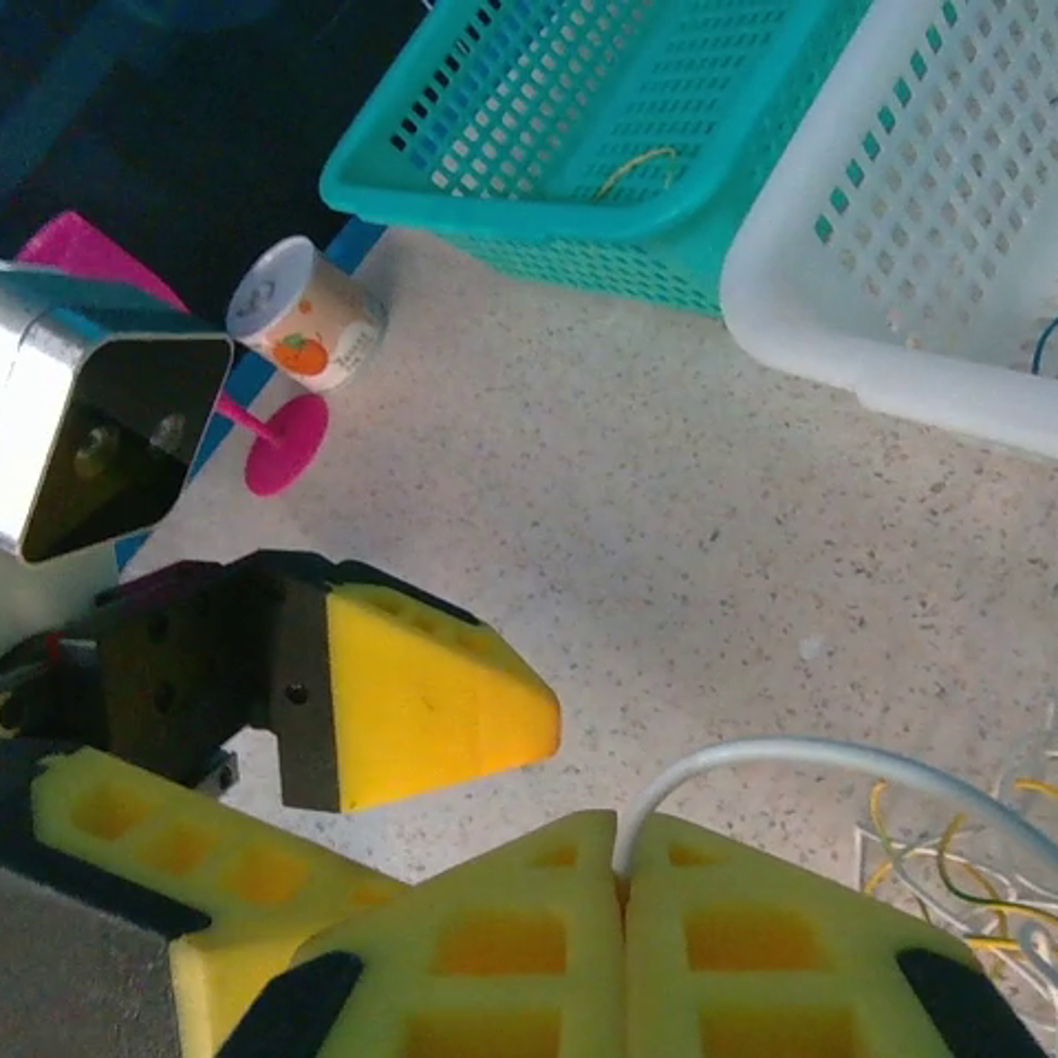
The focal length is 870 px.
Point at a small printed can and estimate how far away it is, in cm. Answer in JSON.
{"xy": [298, 309], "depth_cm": 49.8}
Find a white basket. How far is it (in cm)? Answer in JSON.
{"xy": [922, 219], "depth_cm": 27.6}
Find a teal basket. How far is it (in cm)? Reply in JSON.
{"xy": [594, 144], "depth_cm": 49.8}
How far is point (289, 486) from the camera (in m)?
0.527
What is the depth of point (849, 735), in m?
0.278
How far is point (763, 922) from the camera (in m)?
0.072
